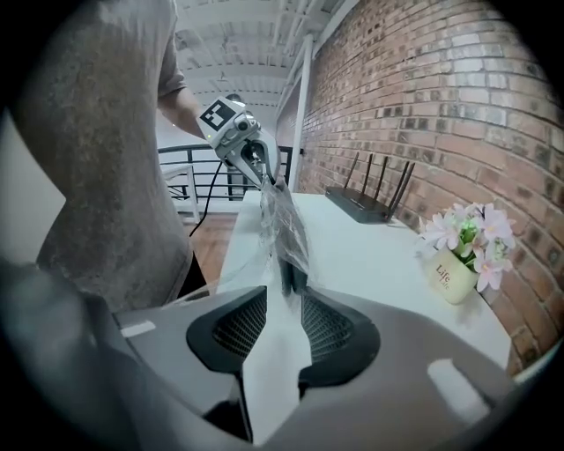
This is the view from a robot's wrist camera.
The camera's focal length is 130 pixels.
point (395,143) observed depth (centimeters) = 43.5
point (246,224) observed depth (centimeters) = 32.3
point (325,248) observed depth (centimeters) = 27.1
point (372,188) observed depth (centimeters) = 60.5
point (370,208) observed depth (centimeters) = 38.8
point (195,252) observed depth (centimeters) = 118.2
